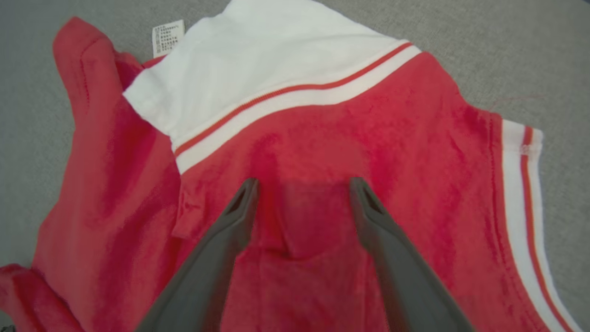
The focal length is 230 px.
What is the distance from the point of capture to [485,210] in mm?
117

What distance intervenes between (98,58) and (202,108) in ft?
0.236

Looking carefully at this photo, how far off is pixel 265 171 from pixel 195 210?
40mm

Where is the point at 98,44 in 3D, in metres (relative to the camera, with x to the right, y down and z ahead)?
(-0.115, -0.071, 0.127)

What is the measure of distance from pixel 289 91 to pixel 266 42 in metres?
0.045

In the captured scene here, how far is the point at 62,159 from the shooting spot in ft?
0.539

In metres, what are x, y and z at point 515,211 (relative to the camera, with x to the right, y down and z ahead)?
(0.120, 0.025, 0.118)

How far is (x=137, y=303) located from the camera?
11.6 centimetres

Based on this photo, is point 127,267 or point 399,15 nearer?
point 127,267

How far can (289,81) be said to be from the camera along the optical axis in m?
0.123

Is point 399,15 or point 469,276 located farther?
point 399,15

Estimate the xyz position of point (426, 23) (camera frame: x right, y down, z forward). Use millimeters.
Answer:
(90, -98, 151)

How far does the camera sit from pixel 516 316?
0.108 m

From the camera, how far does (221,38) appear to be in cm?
13.7

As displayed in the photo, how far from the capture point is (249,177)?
0.113 metres

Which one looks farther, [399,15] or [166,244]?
[399,15]

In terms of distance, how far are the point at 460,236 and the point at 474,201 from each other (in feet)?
0.067

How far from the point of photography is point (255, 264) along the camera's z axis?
4.41 inches

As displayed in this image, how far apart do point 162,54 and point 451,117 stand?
198 mm

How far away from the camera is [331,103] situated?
12.4 cm
